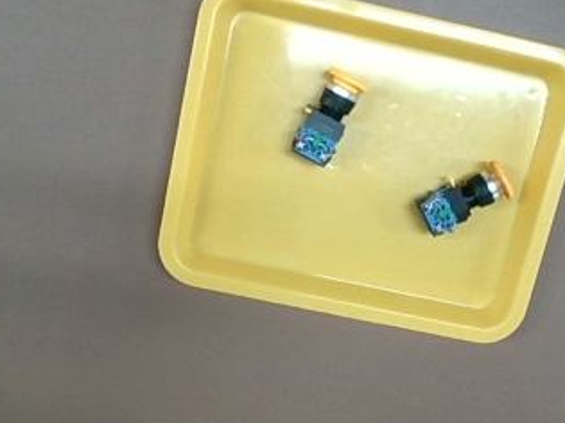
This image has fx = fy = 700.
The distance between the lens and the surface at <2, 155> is 24.6 inches.
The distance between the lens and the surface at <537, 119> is 24.2 inches.
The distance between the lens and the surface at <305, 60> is 24.0 inches.
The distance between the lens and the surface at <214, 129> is 24.4 inches.
